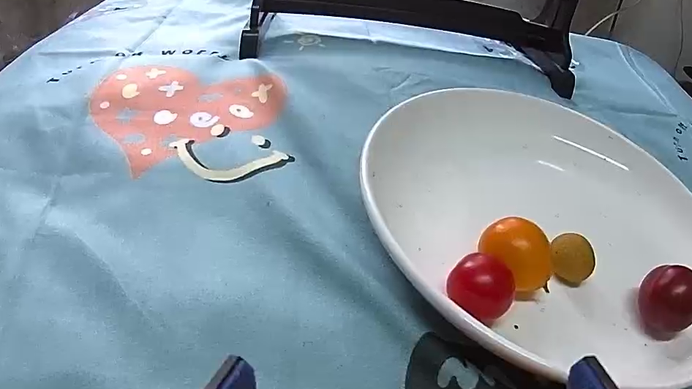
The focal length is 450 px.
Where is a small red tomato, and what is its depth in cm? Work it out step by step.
Location: (480, 286)
Opposite edges: (455, 265), (509, 307)
Size in the image = √((509 - 455)² + (307 - 265)²) = 68 px
Actual size ≈ 3.1 cm
Distance from the camera = focal length × actual size / size in the image = 450 × 3.1 / 68 = 20.5 cm
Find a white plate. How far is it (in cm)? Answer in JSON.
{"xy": [410, 183], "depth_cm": 27.0}
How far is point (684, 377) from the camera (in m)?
0.176
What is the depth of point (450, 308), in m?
0.178
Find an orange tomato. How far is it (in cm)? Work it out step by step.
Location: (516, 253)
Opposite edges: (495, 221), (546, 283)
Size in the image = √((546 - 495)² + (283 - 221)²) = 80 px
Actual size ≈ 4.0 cm
Distance from the camera = focal length × actual size / size in the image = 450 × 4.0 / 80 = 22.5 cm
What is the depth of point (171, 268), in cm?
19.7
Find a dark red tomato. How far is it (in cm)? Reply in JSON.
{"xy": [671, 298], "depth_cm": 20.9}
